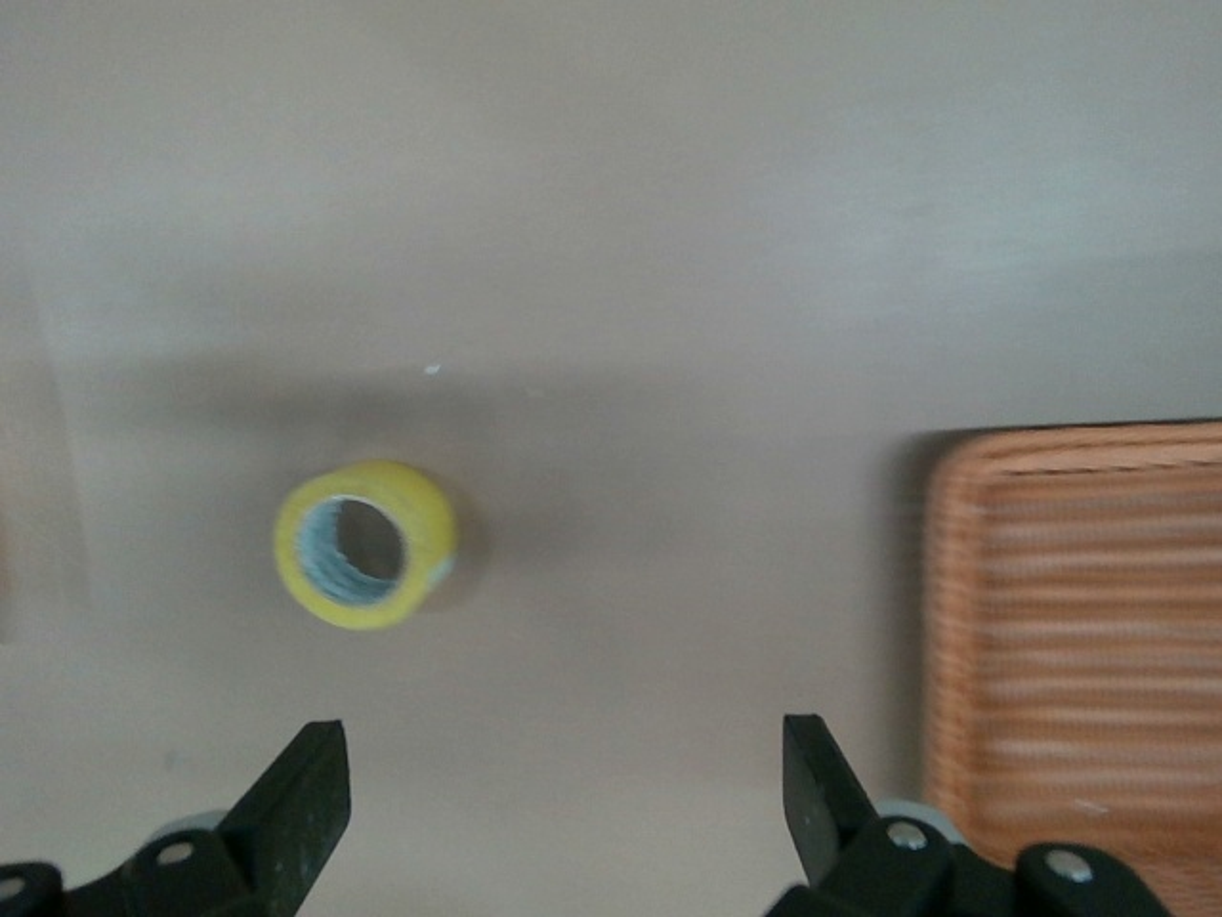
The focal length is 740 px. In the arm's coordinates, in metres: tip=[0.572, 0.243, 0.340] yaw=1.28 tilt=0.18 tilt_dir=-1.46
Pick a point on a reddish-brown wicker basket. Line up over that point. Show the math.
Reddish-brown wicker basket: pixel (1075, 539)
Where the gripper would land: (676, 459)
Offset right in the picture ≈ 0.248 m
Offset up in the picture ≈ -0.048 m
Picture right, in the arm's axes = (cos(yaw), sin(yaw)) = (cos(1.28), sin(1.28)) = (0.287, 0.958)
Picture up, in the arm's axes = (-sin(yaw), cos(yaw)) = (-0.958, 0.287)
Move = offset right * picture right + offset up * picture up = 0.248 * (0.287, 0.958) + (-0.048) * (-0.958, 0.287) = (0.117, 0.224) m
Goal = tip + move = (0.572, 0.243) + (0.117, 0.224) = (0.689, 0.467) m
Length of the move = sqrt(0.117^2 + 0.224^2) = 0.253 m
Lined up before the move (within 0.02 m)? 0.253 >= 0.02, so no
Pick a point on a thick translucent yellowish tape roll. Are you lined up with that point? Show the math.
Thick translucent yellowish tape roll: pixel (354, 600)
Where the gripper would land: (676, 459)
Offset right in the picture ≈ -0.213 m
Offset up in the picture ≈ -0.091 m
Picture right, in the arm's axes = (cos(yaw), sin(yaw)) = (cos(1.28), sin(1.28)) = (0.287, 0.958)
Picture up, in the arm's axes = (-sin(yaw), cos(yaw)) = (-0.958, 0.287)
Move = offset right * picture right + offset up * picture up = -0.213 * (0.287, 0.958) + (-0.091) * (-0.958, 0.287) = (0.026, -0.230) m
Goal = tip + move = (0.572, 0.243) + (0.026, -0.230) = (0.598, 0.013) m
Length of the move = sqrt(0.026^2 + (-0.230)^2) = 0.231 m
Lined up (within 0.02 m)? 0.231 >= 0.02, so no
